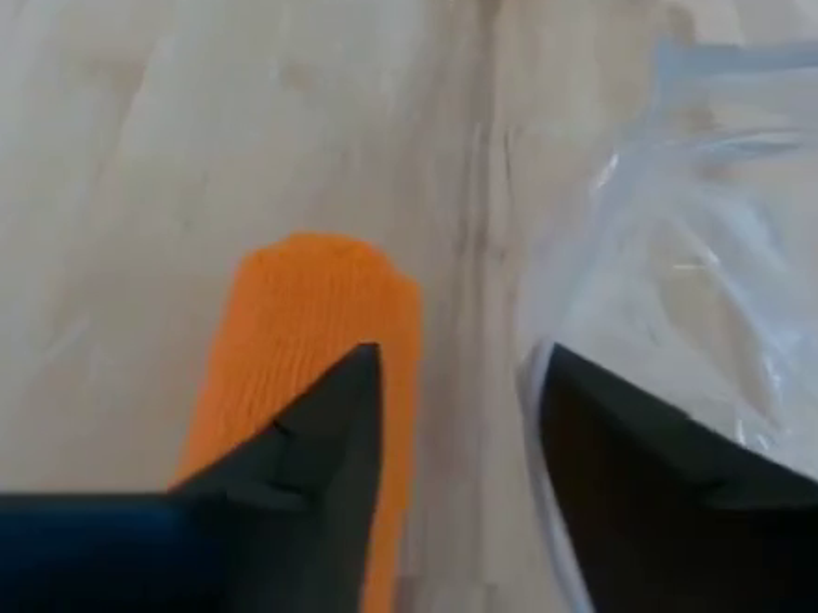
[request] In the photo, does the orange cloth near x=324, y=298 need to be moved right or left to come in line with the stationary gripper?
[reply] right
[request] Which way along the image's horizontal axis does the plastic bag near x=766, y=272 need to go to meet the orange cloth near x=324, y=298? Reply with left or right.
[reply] left
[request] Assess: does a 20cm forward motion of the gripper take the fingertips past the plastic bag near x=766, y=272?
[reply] Yes.
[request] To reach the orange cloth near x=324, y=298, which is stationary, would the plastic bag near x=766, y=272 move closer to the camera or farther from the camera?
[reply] closer
